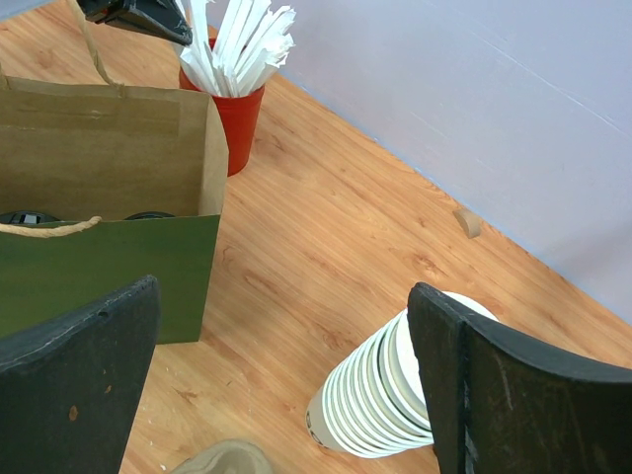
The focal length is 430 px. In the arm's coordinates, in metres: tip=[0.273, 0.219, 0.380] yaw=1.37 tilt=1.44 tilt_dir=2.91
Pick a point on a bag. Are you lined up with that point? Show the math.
Bag: at (6, 143)
Going straight down, the gripper lands at: (207, 428)
Gap right in the picture ≈ -0.191 m
Gap up in the picture ≈ 0.170 m
Picture right, in the arm's axes = (cos(yaw), sin(yaw)) = (cos(1.37), sin(1.37)) = (0.199, 0.980)
Picture up, in the arm's axes = (-sin(yaw), cos(yaw)) = (-0.980, 0.199)
Move = gap right * picture right + gap up * picture up = -0.191 * (0.199, 0.980) + 0.170 * (-0.980, 0.199) = (-0.205, -0.153) m
Target = tip + move = (0.273, 0.219) + (-0.205, -0.153) = (0.068, 0.066) m
Length of the move = sqrt((-0.205)^2 + (-0.153)^2) = 0.256 m
Lined up (within 0.02 m)? 0.256 >= 0.02, so no
